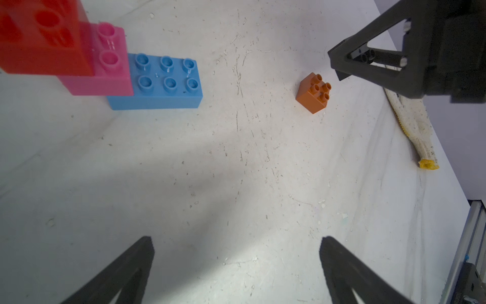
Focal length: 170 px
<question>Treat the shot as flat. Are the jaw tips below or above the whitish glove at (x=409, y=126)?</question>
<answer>below</answer>
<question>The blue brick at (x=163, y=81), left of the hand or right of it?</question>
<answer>left</answer>
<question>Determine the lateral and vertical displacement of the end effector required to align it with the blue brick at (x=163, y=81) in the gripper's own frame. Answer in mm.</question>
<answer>left 55 millimeters / up 73 millimeters</answer>
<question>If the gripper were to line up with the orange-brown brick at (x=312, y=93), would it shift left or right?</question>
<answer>right</answer>
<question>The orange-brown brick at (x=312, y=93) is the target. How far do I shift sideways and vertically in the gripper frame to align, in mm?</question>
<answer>right 87 millimeters / up 53 millimeters</answer>
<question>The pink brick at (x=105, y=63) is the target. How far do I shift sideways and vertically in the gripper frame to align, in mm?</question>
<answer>left 69 millimeters / up 85 millimeters</answer>
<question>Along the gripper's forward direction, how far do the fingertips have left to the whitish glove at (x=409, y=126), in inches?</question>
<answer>~9.5 inches</answer>
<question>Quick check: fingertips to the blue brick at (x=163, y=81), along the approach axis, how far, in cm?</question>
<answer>~7.0 centimeters</answer>
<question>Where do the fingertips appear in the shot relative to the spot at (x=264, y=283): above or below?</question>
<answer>above</answer>
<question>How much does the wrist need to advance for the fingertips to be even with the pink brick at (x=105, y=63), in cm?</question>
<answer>~3.5 centimeters</answer>
